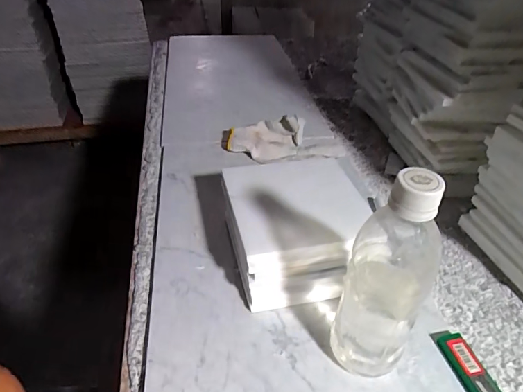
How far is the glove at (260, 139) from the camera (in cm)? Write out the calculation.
Opposite edges: (226, 149), (303, 131)
Actual size ~ 13.4 cm
Apparent size = sqrt((303 - 226)**2 + (149 - 131)**2) = 79 px
Focal length ~ 400 px
Distance from the camera = focal length * actual size / apparent size = 400 * 13.4 / 79 = 67.8 cm
